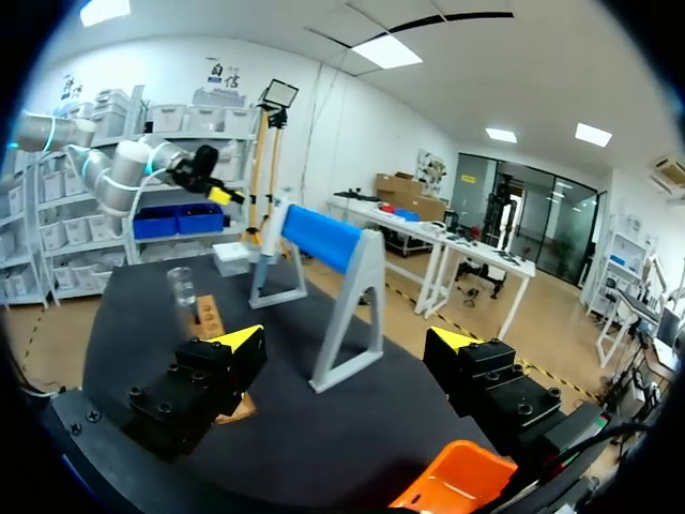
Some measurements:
[request] what is distance of point <162, 227> to the camera
[1] 4 ft [2] 3 ft
[reply] 1
[request] Which is closer to the camera if you compare point <309, 86> and point <511, 129>?
[1] point <309, 86> [2] point <511, 129>
[reply] 1
[request] is the camera less than 20 ft away from point <498, 232>
[1] Yes [2] No
[reply] 1
